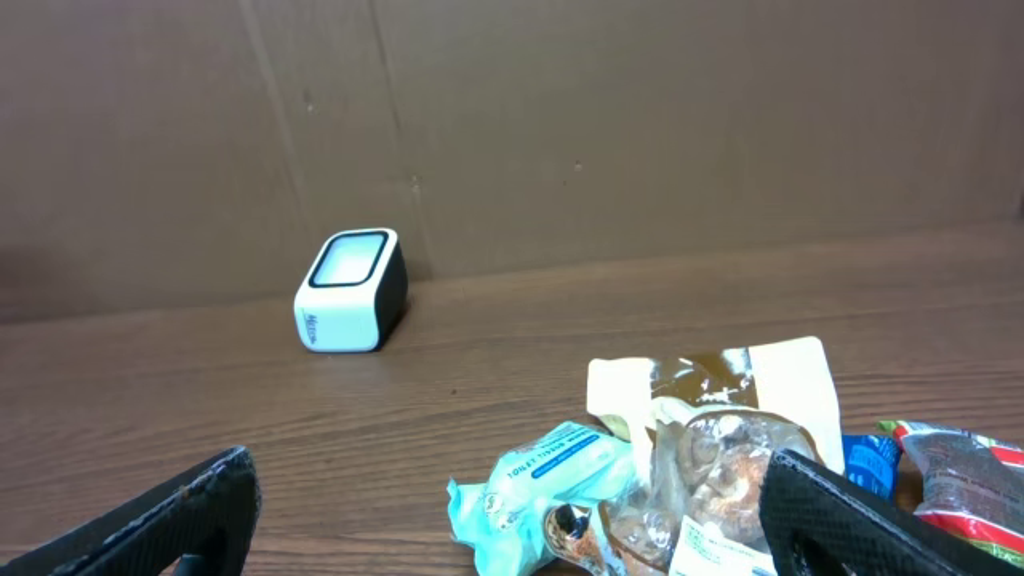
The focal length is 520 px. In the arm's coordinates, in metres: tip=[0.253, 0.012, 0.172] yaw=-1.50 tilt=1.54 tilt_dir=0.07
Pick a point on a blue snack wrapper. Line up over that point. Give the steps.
Blue snack wrapper: pixel (872, 453)
Going straight down, the gripper lands: below the image
Error right in the image ≈ 0.169 m
Error up in the image ≈ 0.131 m
Image right, in the arm's axes = (cos(yaw), sin(yaw)) = (cos(-1.50), sin(-1.50)) = (0.071, -0.997)
Image up, in the arm's axes = (-sin(yaw), cos(yaw)) = (0.997, 0.071)
Move = error right * image right + error up * image up = 0.169 * (0.071, -0.997) + 0.131 * (0.997, 0.071) = (0.143, -0.159) m
Target = tip + move = (0.253, 0.012) + (0.143, -0.159) = (0.396, -0.147) m
Length of the move = sqrt(0.143^2 + (-0.159)^2) = 0.214 m
Lined up to begin with (within 0.02 m)? 0.214 >= 0.02, so no
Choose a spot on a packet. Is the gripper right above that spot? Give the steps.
Packet: pixel (570, 469)
Going straight down, the gripper lands: below the image
Error right in the image ≈ 0.012 m
Error up in the image ≈ 0.143 m
Image right, in the arm's axes = (cos(yaw), sin(yaw)) = (cos(-1.50), sin(-1.50)) = (0.071, -0.997)
Image up, in the arm's axes = (-sin(yaw), cos(yaw)) = (0.997, 0.071)
Move = error right * image right + error up * image up = 0.012 * (0.071, -0.997) + 0.143 * (0.997, 0.071) = (0.143, -0.002) m
Target = tip + move = (0.253, 0.012) + (0.143, -0.002) = (0.396, 0.010) m
Length of the move = sqrt(0.143^2 + (-0.002)^2) = 0.143 m
Lined up (within 0.02 m)? 0.143 >= 0.02, so no
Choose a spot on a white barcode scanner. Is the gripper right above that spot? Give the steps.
White barcode scanner: pixel (349, 296)
Going straight down, the gripper lands: below the image
Error right in the image ≈ -0.176 m
Error up in the image ≈ 0.373 m
Image right, in the arm's axes = (cos(yaw), sin(yaw)) = (cos(-1.50), sin(-1.50)) = (0.071, -0.997)
Image up, in the arm's axes = (-sin(yaw), cos(yaw)) = (0.997, 0.071)
Move = error right * image right + error up * image up = -0.176 * (0.071, -0.997) + 0.373 * (0.997, 0.071) = (0.359, 0.202) m
Target = tip + move = (0.253, 0.012) + (0.359, 0.202) = (0.612, 0.214) m
Length of the move = sqrt(0.359^2 + 0.202^2) = 0.412 m
Lined up (within 0.02 m)? 0.412 >= 0.02, so no
